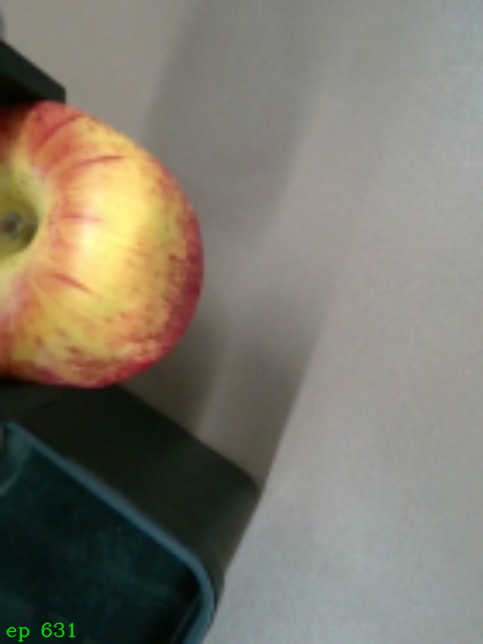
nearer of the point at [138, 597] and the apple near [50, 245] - the apple near [50, 245]
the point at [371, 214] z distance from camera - 246mm
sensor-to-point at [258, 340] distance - 257mm
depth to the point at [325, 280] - 250mm
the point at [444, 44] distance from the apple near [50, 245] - 198mm
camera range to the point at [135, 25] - 273mm
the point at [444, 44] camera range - 239mm
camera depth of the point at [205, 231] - 264mm
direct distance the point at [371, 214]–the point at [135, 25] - 147mm
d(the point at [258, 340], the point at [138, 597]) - 126mm
